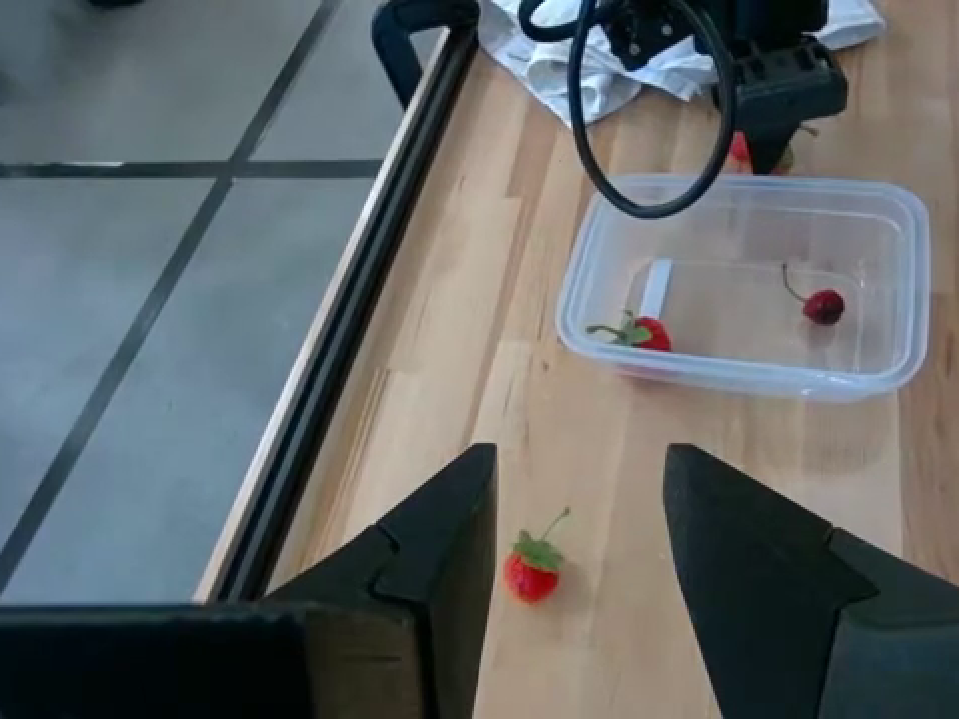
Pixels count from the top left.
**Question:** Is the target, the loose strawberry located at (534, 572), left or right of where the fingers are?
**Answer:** Left.

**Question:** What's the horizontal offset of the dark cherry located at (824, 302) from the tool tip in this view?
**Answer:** Right: 15 cm.

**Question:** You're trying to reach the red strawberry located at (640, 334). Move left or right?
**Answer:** Right.

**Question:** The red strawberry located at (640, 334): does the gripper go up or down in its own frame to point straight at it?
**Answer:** Down.

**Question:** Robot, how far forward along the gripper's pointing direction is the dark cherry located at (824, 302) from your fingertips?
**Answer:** 25 cm.

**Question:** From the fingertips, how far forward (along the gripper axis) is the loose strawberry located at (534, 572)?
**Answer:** 17 cm.

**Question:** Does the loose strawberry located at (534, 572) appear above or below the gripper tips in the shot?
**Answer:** Below.

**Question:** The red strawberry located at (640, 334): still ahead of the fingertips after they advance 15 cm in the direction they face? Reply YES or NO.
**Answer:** YES.

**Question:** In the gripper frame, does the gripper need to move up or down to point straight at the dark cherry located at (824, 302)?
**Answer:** Down.

